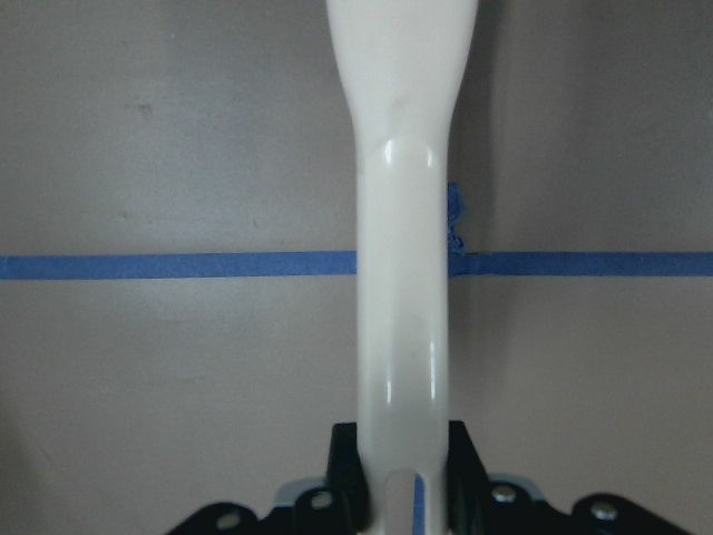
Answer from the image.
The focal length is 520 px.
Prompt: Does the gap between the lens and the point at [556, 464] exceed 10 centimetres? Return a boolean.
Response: True

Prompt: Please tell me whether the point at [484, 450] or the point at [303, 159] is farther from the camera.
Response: Comparing how far the point at [484, 450] and the point at [303, 159] are from the camera, the farther is the point at [484, 450].

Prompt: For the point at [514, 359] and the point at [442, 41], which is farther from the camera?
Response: In this photo, of the point at [514, 359] and the point at [442, 41], the more distant one is the point at [514, 359].

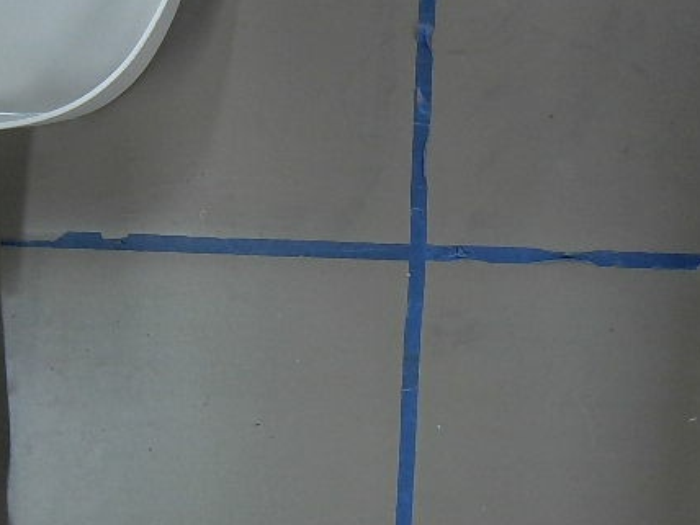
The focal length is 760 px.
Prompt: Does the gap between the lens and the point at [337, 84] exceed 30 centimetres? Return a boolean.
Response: True

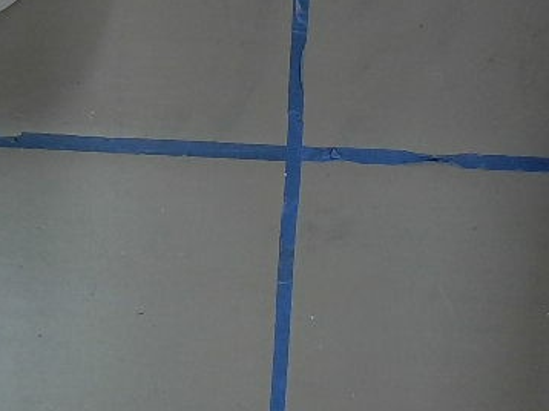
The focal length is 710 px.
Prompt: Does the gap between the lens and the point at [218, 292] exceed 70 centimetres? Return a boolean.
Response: False

